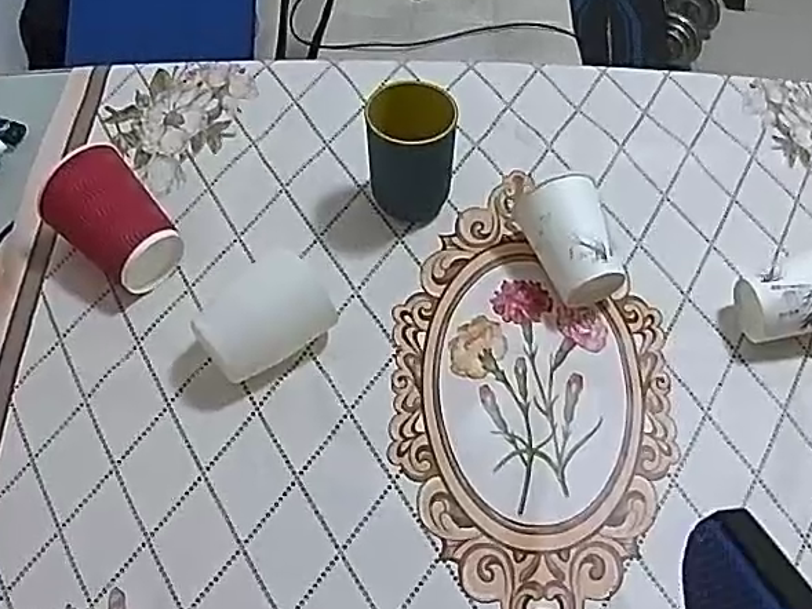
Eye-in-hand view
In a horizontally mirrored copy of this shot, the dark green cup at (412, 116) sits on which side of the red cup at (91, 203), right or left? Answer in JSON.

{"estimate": "left"}

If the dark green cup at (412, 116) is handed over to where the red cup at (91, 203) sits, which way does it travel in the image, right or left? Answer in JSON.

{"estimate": "left"}

